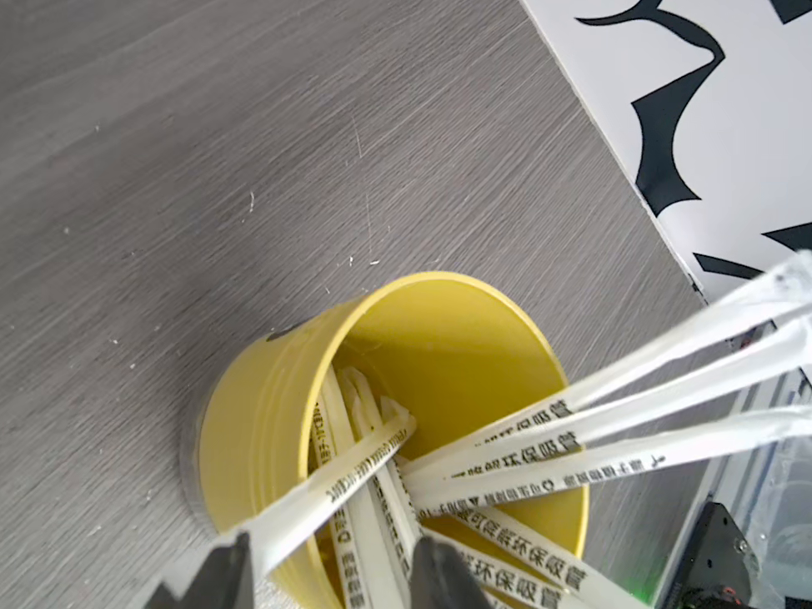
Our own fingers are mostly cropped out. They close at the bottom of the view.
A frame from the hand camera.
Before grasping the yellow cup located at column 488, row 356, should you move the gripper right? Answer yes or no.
Yes.
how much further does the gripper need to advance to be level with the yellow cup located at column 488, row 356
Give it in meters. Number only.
0.123
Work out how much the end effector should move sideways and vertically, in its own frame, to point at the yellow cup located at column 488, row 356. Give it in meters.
right 0.067, down 0.046
